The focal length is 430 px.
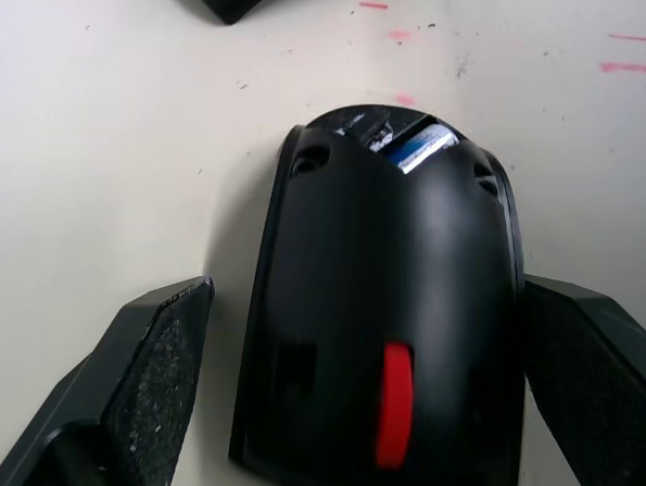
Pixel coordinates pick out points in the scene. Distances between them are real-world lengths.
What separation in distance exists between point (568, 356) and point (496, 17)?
14.6 cm

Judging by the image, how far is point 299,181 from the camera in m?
0.101

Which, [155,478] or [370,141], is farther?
[370,141]

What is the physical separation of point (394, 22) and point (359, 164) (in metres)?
0.092

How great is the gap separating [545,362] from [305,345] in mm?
48

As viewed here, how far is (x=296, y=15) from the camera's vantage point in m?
0.161

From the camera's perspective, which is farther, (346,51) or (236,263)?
(346,51)

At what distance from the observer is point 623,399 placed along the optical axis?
62mm

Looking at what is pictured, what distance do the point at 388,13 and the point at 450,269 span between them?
0.401ft

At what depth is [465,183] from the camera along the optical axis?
10.4cm

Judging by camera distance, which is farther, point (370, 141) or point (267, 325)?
point (370, 141)

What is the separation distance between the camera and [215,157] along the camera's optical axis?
12.5cm

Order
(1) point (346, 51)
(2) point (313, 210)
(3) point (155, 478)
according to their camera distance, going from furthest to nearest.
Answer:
(1) point (346, 51) > (2) point (313, 210) > (3) point (155, 478)

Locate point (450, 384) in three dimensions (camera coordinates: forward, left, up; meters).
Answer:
(0.077, -0.023, -0.025)

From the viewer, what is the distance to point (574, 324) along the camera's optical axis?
0.074 meters

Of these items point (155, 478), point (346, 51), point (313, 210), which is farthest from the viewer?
point (346, 51)

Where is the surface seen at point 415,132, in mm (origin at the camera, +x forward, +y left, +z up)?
(111, -24, 29)

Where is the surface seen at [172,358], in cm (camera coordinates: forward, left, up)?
(7.5, 2.7, -2.1)

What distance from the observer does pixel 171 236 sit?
11.1 cm

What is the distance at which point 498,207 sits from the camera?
4.18 inches

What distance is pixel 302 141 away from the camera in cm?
10.6

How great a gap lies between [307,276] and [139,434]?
41mm

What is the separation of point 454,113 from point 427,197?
2.27 inches
